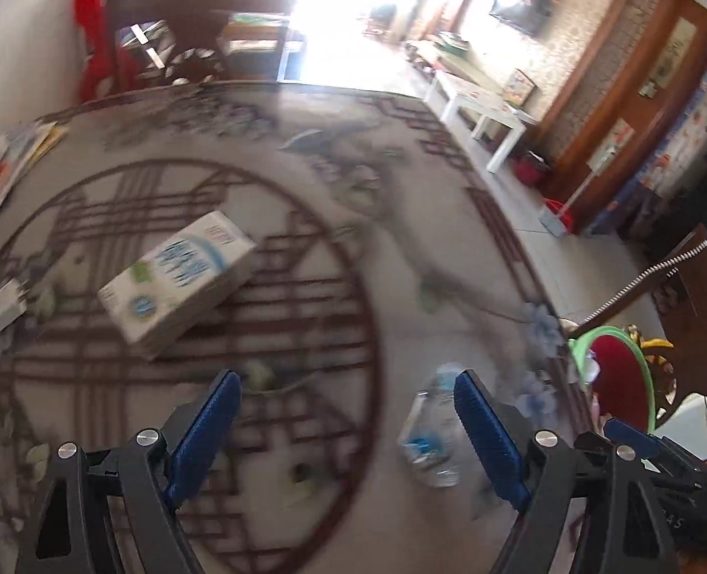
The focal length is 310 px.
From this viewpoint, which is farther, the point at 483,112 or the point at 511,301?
the point at 483,112

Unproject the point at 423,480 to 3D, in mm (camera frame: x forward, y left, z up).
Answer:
(192, -51, -140)

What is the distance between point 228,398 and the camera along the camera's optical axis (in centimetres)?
9.6

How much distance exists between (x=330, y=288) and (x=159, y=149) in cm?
27.5

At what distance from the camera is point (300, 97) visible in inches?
16.98

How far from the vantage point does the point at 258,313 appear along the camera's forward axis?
230 mm

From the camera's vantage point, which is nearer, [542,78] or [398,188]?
[398,188]

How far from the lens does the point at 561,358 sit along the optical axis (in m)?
0.281

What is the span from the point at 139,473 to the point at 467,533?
234 millimetres

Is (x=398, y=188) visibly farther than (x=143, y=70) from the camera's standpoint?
No

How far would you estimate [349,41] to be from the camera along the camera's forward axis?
311.8 cm

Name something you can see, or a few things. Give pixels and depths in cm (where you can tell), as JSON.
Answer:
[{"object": "crushed clear plastic bottle", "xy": [431, 433]}, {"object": "round patterned tabletop", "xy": [398, 179], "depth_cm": 36.5}, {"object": "dark wooden chair", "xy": [184, 25]}]

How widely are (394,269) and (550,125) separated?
8.286ft

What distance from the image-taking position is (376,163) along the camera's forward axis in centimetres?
37.1

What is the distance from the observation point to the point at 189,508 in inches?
5.66

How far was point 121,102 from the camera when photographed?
346 millimetres

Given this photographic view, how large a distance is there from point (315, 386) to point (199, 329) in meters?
0.096

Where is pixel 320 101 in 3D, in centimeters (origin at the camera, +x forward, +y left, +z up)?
(43.6, 5.1, 29.6)
